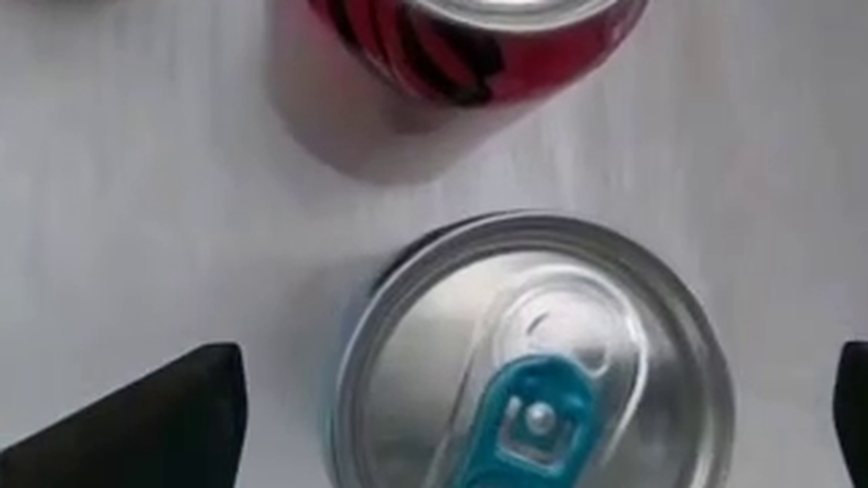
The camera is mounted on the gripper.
### left/right + up/down from the gripper axis to the blue-tabbed can at pixel (533,421)
0.2 centimetres left / 0.7 centimetres down

